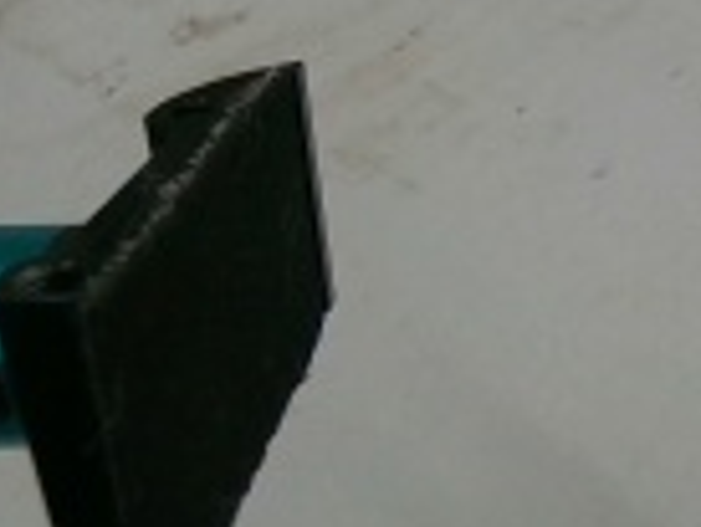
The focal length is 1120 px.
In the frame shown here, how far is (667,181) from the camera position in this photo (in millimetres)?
226

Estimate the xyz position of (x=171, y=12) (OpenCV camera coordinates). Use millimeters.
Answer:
(-48, -72, 334)

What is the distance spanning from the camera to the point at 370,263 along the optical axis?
23.5cm

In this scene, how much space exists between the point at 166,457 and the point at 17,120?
24.5 cm

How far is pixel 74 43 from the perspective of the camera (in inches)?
13.18

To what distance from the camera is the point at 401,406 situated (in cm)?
20.6

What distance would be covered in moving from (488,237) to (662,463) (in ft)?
0.22

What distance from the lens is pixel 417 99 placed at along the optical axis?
0.27 meters

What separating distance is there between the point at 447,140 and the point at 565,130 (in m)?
0.03

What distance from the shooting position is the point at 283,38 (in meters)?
0.31

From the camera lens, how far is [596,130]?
0.802 feet

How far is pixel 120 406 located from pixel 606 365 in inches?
5.33

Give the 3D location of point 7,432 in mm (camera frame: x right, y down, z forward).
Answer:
(-22, 11, 84)

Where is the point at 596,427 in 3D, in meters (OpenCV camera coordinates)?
(0.042, 0.028, 0.189)

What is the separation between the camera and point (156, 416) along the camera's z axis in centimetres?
8.1

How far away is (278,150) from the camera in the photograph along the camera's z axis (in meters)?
0.10
